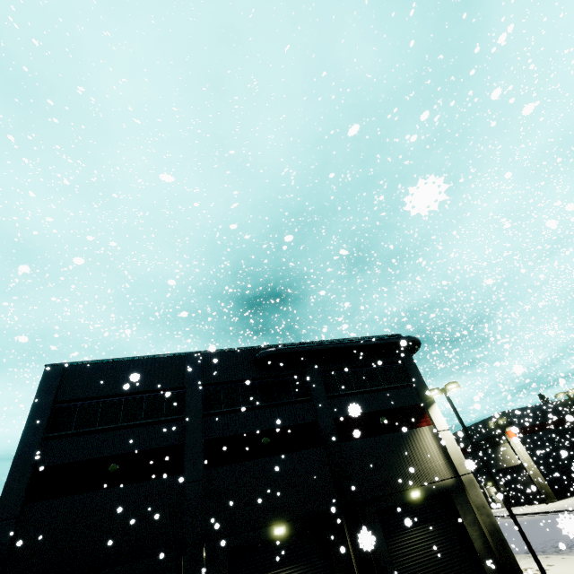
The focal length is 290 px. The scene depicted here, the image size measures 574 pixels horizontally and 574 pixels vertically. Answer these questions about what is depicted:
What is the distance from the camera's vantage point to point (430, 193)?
1.00m

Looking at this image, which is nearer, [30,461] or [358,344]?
[30,461]

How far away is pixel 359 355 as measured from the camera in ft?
72.6

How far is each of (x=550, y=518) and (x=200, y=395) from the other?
38.1 m

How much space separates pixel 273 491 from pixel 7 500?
1239 centimetres

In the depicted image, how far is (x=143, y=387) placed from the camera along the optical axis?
695 inches

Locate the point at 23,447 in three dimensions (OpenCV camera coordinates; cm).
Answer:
(-1333, 811, 1453)

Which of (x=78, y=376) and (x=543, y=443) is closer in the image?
(x=78, y=376)

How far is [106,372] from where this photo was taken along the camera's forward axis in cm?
1781

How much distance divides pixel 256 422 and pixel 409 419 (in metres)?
10.4

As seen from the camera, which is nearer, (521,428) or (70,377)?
(70,377)

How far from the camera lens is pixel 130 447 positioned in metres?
15.6

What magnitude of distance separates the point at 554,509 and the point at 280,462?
3582 cm

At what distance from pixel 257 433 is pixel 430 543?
10967 millimetres

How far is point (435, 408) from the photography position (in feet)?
66.3

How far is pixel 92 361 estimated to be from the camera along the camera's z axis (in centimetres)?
1792

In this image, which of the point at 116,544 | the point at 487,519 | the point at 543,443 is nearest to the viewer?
the point at 116,544

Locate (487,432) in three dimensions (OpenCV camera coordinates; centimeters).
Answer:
(3147, 2288, 4506)

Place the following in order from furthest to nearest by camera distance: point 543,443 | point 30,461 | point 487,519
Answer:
point 543,443 → point 487,519 → point 30,461

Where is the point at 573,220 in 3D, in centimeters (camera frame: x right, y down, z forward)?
(1049, -245, 1051)

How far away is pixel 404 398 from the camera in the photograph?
2048 centimetres

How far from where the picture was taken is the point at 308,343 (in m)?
21.8

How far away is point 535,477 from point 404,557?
3781cm
